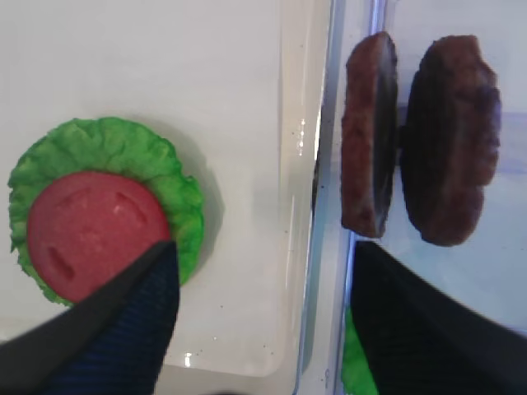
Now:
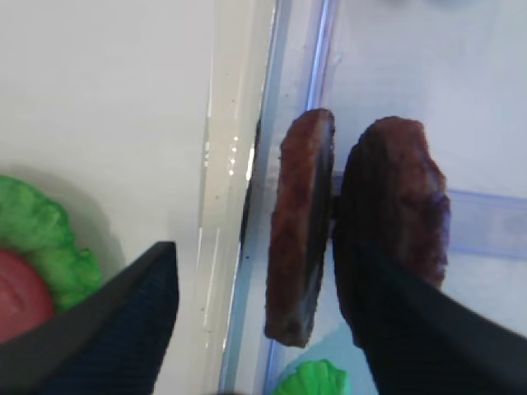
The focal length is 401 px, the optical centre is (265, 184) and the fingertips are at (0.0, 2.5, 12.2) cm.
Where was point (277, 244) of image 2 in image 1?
[347, 142]
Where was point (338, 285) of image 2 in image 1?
[407, 202]
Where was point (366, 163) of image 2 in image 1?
[426, 83]
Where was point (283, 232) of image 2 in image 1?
[353, 130]
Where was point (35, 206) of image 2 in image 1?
[150, 142]
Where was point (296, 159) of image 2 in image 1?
[359, 70]
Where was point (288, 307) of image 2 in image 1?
[360, 194]
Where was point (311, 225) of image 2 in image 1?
[377, 123]
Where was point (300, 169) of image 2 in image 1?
[364, 77]
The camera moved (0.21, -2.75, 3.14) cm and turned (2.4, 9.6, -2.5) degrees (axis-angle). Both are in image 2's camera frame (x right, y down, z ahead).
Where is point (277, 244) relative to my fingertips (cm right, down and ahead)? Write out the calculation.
Same point in image 1: (347, 142)
Lens distortion: small
With the camera's turn undone = (347, 142) rotated by (-2.4, -9.6, 2.5) degrees = (280, 162)
Parallax in y = 162 − 244 = -82 px
Pixels from centre = 162 − 184 = -22 px
Depth = (focal length × move down − pixels from centre × move ahead) ÷ parallax = (401 × (-2.75) − (-22) × 3.14) ÷ (-82) = (-1102.75 − (-69.08)) ÷ (-82) = -1033.67 ÷ (-82) = 12.6 cm
Right of the camera = (x − centre x) × depth ÷ focal length = (277 − 265) × 12.6 ÷ 401 = 0.4 cm
Down from the camera = (y − centre y) × depth ÷ focal length = (244 − 184) × 12.6 ÷ 401 = 1.9 cm
Offset = (right, down, depth) − fingertips = (0.4, 1.9, 12.6) − (0.0, 2.5, 12.2) = (0.4, -0.6, 0.4) cm
Between the fingers? maybe
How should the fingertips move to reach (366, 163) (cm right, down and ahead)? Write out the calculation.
Same point in image 1: (426, 83)
Lens distortion: small
With the camera's turn undone = (426, 83) rotated by (-2.4, -9.6, 2.5) degrees = (355, 111)
Parallax in y = 111 − 163 = -52 px
Pixels from centre = 111 − 184 = -73 px
Depth = (focal length × move down − pixels from centre × move ahead) ÷ parallax = (401 × (-2.75) − (-73) × 3.14) ÷ (-52) = (-1102.75 − (-229.22)) ÷ (-52) = -873.53 ÷ (-52) = 16.8 cm
Right of the camera = (x − centre x) × depth ÷ focal length = (366 − 265) × 16.8 ÷ 401 = 4.2 cm
Down from the camera = (y − centre y) × depth ÷ focal length = (163 − 184) × 16.8 ÷ 401 = -0.9 cm
Offset = (right, down, depth) − fingertips = (4.2, -0.9, 16.8) − (0.0, 2.5, 12.2) = (4.2, -3.4, 4.6) cm
Between the fingers? no
